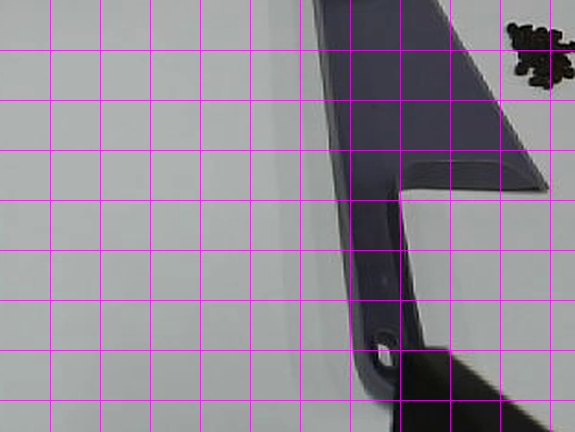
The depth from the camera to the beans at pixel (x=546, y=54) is 21 inches.
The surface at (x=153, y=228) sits 17 inches from the camera.
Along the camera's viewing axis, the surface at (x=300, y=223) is 18 inches out.
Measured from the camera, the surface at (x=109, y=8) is 21 inches away.
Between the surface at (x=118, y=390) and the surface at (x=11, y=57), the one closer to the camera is the surface at (x=118, y=390).
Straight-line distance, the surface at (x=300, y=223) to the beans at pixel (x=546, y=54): 8 inches.
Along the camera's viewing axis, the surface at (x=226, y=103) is 19 inches out.
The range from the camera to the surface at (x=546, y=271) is 17 inches.
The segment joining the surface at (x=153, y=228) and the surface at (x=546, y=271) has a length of 7 inches.
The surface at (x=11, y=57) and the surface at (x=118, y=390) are 9 inches apart.
